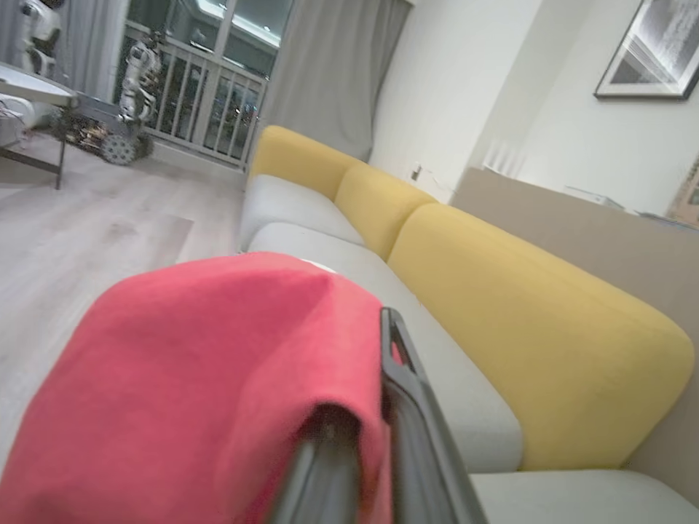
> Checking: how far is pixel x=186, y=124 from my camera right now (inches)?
141.5 in
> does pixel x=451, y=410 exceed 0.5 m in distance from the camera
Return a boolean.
true
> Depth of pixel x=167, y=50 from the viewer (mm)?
3067 mm
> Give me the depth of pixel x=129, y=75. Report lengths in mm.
2772 mm
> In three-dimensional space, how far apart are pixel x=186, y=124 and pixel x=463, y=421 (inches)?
148.4 in
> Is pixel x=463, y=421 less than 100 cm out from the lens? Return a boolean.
true
